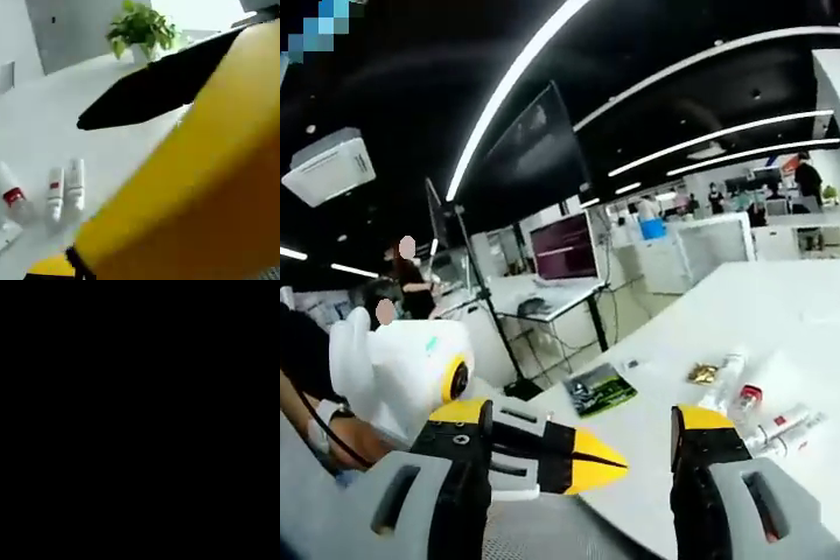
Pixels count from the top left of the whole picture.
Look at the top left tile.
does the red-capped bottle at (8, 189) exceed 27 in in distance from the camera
no
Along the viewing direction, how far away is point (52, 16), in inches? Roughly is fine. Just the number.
114
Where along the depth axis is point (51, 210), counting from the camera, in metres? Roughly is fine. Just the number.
0.28
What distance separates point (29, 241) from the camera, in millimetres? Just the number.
254
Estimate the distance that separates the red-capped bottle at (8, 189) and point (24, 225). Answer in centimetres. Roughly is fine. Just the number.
7
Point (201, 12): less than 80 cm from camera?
no
